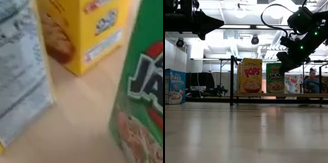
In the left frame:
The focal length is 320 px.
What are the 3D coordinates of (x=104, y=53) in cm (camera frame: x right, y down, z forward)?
(1.7, -1.9, 22.7)

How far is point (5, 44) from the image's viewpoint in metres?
0.143

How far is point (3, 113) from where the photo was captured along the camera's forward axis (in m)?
0.174

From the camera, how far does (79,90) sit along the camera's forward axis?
0.707 feet

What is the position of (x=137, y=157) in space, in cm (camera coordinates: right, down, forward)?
(2.9, 4.0, 16.8)

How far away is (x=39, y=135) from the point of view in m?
0.198

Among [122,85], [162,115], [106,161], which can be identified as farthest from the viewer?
[106,161]

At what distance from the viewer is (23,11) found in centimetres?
13.9

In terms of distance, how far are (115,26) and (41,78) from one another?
0.210ft

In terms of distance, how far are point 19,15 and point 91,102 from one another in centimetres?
8.6

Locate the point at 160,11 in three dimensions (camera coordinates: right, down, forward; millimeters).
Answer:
(26, -23, 106)

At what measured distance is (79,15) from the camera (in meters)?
0.179

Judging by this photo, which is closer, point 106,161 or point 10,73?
point 10,73

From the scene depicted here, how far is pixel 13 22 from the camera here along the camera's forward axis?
13.9cm

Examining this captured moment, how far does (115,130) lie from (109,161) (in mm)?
18

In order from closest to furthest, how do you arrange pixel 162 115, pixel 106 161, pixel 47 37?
pixel 162 115 < pixel 106 161 < pixel 47 37

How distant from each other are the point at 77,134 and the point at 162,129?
75mm

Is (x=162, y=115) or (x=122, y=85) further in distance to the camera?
(x=122, y=85)

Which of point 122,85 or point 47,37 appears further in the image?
point 47,37

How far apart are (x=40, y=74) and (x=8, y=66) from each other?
25 mm

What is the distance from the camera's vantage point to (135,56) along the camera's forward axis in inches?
5.16

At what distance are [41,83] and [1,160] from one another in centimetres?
4.8

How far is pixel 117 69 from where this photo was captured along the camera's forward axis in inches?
8.85
